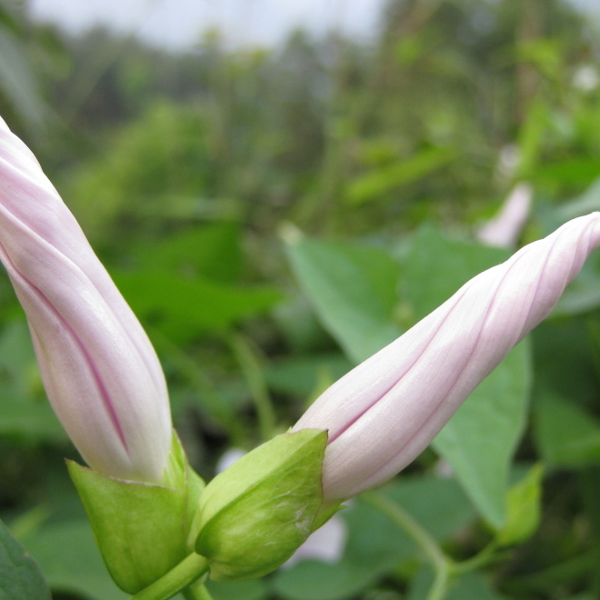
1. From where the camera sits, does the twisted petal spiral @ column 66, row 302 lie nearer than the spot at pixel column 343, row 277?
yes
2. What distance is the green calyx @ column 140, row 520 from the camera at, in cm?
8.2 cm
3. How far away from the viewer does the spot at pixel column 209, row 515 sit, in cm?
8.2 cm
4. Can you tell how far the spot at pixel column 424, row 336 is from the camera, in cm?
8.0 cm
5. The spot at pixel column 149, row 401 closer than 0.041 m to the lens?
no
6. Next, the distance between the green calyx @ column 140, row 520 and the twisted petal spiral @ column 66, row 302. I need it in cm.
1.9 cm
